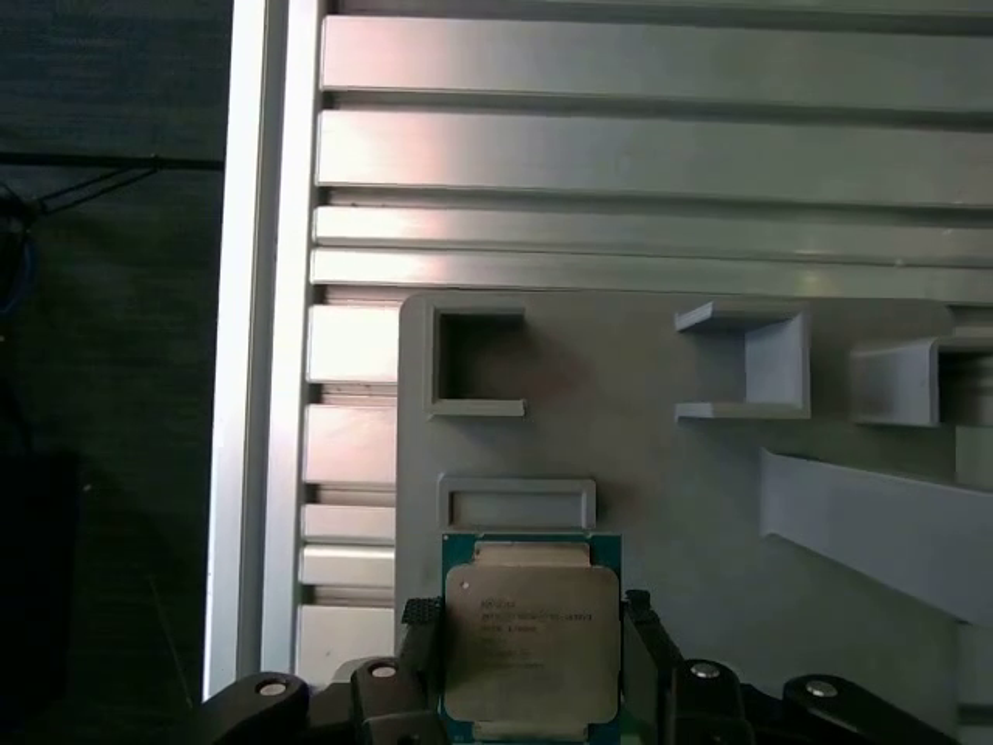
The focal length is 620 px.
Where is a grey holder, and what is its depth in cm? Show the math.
Location: (933, 381)
Endpoints: (921, 339), (921, 426)
Span in pixels = 426 - 339 = 87 px
True span ≈ 2.9 cm
Distance from the camera = focal length × true span / span in pixels = 620 × 2.9 / 87 = 20.7 cm
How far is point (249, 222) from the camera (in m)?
0.248
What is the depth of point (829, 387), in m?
0.239
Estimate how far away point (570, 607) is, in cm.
15.0
